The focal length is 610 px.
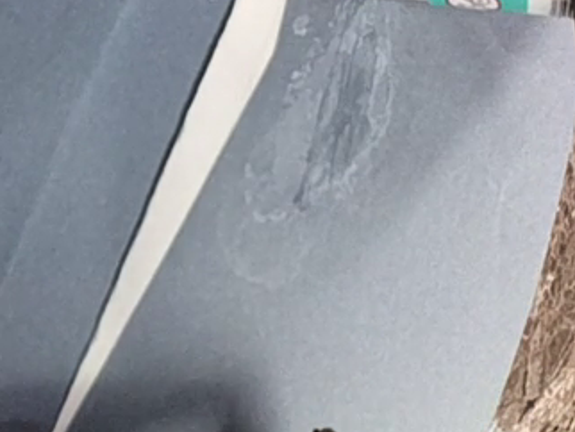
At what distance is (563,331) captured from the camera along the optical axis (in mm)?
150

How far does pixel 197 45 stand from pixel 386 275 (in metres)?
0.058

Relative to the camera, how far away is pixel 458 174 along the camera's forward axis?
0.431 ft

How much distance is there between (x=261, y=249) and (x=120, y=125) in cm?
3.3

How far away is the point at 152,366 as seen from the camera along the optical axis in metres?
0.103

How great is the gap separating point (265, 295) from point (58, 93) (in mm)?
51

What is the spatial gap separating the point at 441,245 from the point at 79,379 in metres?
0.078

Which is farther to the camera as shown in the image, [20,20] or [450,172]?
[450,172]

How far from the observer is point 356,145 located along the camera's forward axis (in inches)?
4.70

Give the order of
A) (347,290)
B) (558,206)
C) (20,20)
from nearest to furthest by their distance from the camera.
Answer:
(20,20)
(347,290)
(558,206)

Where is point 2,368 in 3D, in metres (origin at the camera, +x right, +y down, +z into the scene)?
(-0.046, 0.026, 0.091)

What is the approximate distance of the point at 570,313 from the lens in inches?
5.94

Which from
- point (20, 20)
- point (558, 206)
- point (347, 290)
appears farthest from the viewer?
point (558, 206)

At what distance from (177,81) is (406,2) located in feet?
0.179

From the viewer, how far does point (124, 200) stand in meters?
0.100

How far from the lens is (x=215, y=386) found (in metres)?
0.108

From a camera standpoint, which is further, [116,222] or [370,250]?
[370,250]

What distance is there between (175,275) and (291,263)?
0.022m

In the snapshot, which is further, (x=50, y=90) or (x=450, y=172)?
(x=450, y=172)

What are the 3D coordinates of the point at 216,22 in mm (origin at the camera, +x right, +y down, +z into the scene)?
(-12, -35, 106)

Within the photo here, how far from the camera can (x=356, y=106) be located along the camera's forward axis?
0.391ft

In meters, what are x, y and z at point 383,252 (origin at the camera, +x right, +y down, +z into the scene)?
(0.019, 0.007, 0.123)

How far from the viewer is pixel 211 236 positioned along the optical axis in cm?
10.7
